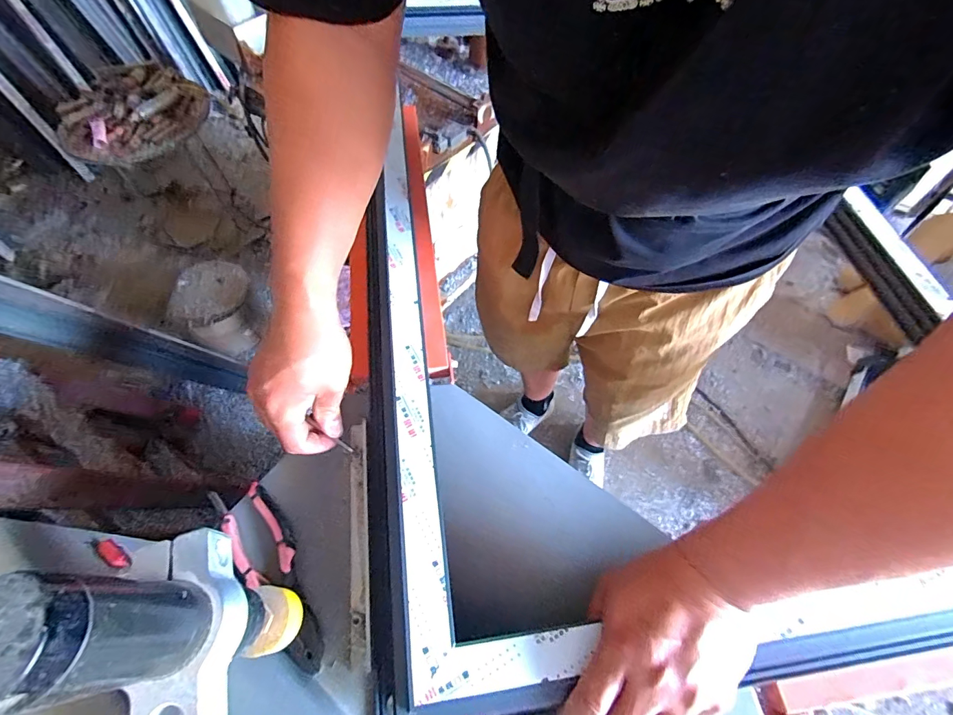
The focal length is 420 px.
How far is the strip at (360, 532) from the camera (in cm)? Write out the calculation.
Edges: (361, 422), (360, 673)
Real size ≈ 24.4 cm
Size in the image = √((361 - 360)² + (673 - 422)²) = 251 px
Depth = focal length · real size / size in the image = 420 · 24.4 / 251 = 40.8 cm
